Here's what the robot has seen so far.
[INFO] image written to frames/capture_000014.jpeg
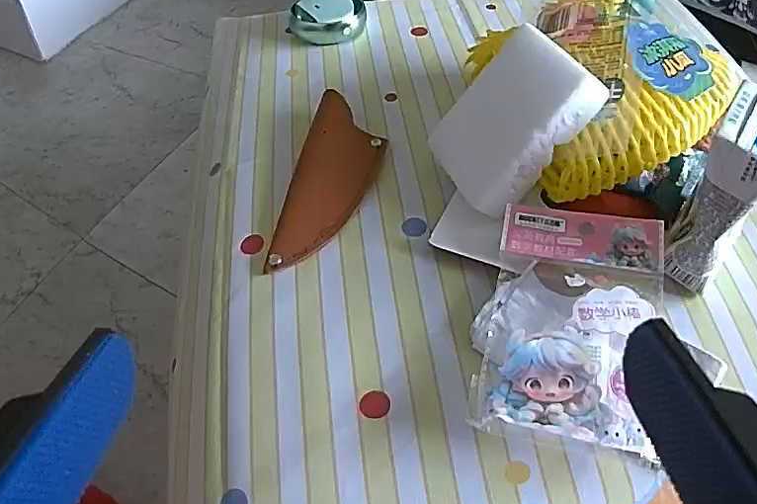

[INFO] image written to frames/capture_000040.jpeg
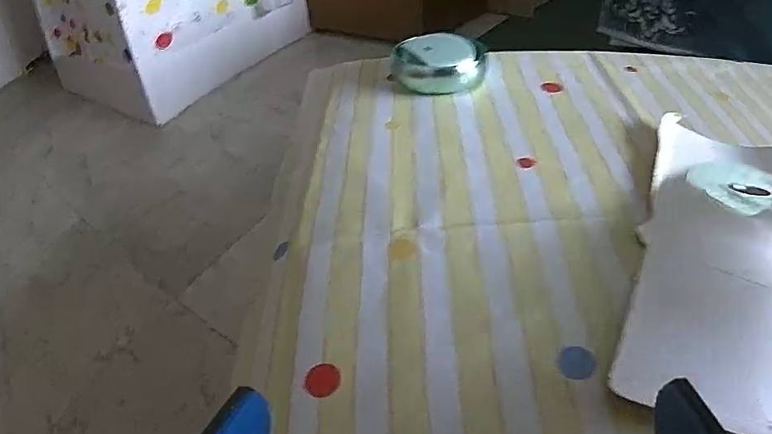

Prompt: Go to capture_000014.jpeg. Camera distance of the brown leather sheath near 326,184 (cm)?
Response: 37.8

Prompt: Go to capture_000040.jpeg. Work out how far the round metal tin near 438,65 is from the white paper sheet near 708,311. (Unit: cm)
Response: 22.8

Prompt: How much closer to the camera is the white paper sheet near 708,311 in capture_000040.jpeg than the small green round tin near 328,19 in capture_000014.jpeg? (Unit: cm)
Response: 30.3

